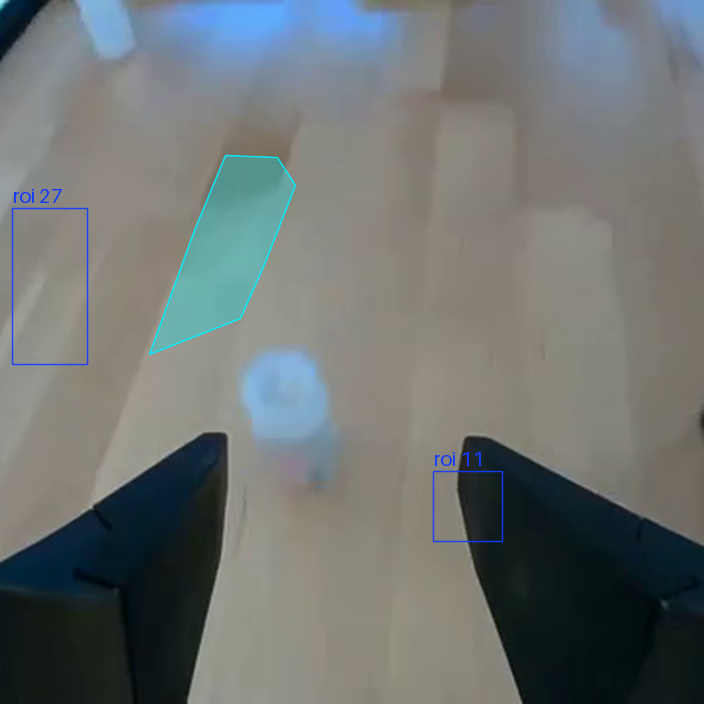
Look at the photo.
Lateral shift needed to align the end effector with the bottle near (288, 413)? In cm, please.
Left by 1.1 cm
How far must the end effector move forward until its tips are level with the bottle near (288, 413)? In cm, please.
12.9 cm
